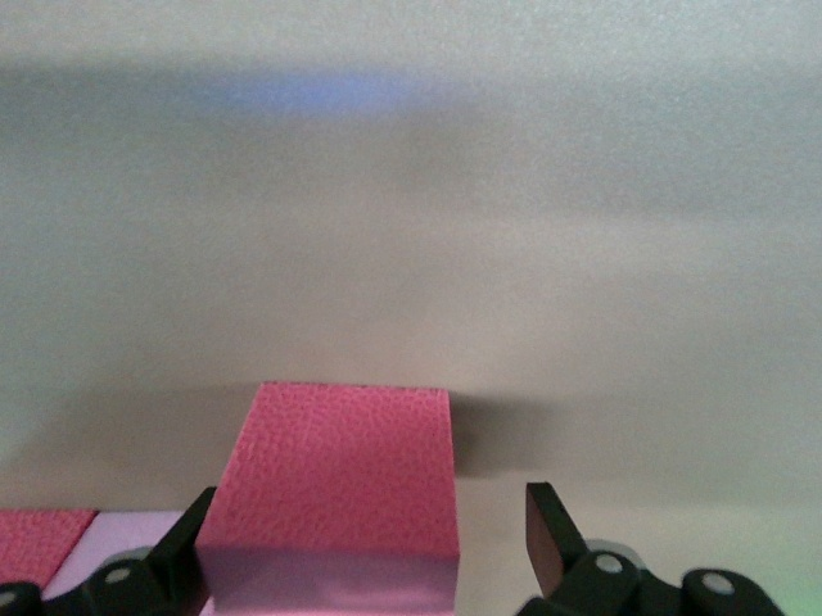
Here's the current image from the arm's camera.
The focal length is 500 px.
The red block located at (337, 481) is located 4.0 cm from the end effector's fingertips.
